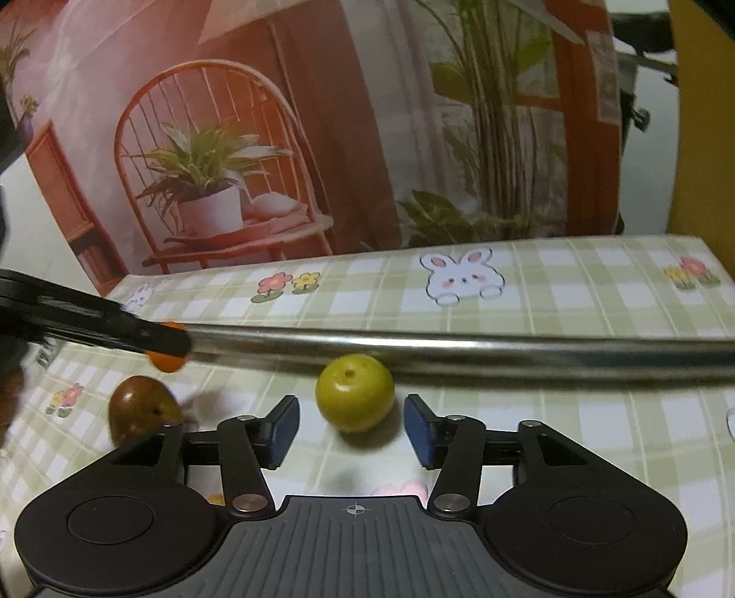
Question: Say whether point (604,227) is located less than 30 centimetres from the camera that shot this.
Answer: no

Question: Checking: how far is point (227,434) from my camera right now?
Answer: ~8.8 centimetres

Question: Which has more distance from the camera: point (248,181) or point (489,99)?
Answer: point (248,181)

Question: Has point (336,153) got more than 110 centimetres of space between it and the camera?
Answer: no

Question: What's the as-the-crow-flies distance from point (227,434) to point (489,99)?
Answer: ~50.1 centimetres

Question: So how far away from us is point (400,238) in this picture?
Answer: ~57.0 centimetres

Question: Can you estimate how far point (336,153) is from point (248,181)?
Answer: ~16.1 centimetres

Question: What's the 3D distance point (604,227) to point (400,238)?
Answer: ~36.2 centimetres

